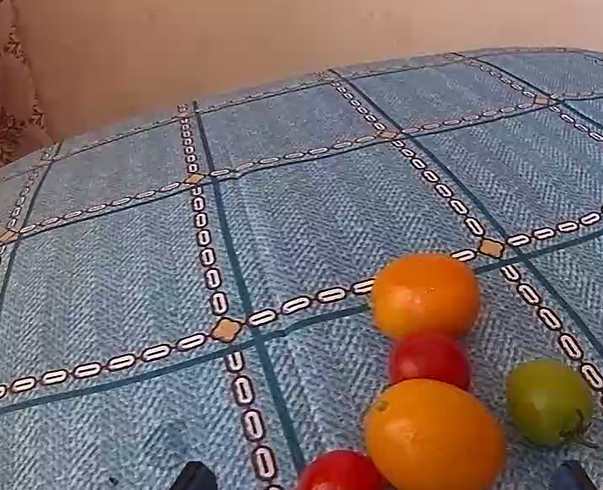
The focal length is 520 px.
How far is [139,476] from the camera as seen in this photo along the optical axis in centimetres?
16.4

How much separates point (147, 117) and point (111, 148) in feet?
0.20

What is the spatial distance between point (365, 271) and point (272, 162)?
119mm

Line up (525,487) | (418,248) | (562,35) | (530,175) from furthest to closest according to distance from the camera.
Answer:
(562,35), (530,175), (418,248), (525,487)

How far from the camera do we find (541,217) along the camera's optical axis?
24.7 cm

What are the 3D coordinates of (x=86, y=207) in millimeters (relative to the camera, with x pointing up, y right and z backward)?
(28, -136, -309)

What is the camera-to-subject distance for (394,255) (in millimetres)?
238

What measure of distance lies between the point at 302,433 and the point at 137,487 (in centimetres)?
6.2

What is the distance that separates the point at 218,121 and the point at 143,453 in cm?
27.7

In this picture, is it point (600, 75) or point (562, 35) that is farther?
point (562, 35)

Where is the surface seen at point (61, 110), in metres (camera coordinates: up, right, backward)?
(0.292, -0.501, -0.981)

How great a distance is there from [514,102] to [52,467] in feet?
1.20

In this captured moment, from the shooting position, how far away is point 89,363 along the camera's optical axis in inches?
8.18

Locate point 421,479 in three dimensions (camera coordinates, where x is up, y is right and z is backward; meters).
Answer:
(-0.064, 0.032, -0.129)

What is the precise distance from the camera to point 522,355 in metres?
0.18

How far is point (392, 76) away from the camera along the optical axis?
0.43m

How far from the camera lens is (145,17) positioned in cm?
91.6

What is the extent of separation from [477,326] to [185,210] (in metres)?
0.17

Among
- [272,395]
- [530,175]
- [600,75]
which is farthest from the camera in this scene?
[600,75]

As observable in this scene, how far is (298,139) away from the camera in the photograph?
34.6 cm

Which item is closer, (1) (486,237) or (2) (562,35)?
(1) (486,237)

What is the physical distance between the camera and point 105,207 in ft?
1.00

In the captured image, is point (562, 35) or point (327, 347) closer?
point (327, 347)
